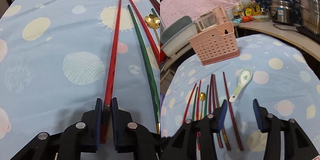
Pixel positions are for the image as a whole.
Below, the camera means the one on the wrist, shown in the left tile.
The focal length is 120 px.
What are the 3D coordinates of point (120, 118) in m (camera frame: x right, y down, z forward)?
(0.030, 0.031, 0.089)

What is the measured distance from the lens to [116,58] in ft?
0.482

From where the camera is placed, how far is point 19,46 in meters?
0.176

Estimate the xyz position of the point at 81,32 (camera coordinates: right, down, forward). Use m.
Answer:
(0.000, -0.067, 0.170)

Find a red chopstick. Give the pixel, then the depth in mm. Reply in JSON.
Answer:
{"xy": [113, 57], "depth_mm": 146}

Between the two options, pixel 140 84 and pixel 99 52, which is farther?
pixel 99 52

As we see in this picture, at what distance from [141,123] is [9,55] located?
0.205m

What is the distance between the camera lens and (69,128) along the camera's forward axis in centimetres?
8.1

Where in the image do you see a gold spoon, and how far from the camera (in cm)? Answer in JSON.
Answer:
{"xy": [158, 43], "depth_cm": 14.9}

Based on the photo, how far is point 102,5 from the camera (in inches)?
7.57

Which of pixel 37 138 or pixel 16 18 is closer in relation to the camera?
pixel 37 138

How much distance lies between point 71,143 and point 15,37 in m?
0.192

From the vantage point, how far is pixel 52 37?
0.174 meters

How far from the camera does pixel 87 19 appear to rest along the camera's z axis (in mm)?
180

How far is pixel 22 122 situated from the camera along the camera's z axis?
0.133 m

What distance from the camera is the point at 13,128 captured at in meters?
0.131

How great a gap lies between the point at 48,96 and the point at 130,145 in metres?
0.103

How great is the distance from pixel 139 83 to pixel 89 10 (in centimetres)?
14.7

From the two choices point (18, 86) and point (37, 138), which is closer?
point (37, 138)

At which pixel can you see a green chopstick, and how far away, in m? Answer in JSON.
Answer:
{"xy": [146, 67], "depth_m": 0.135}
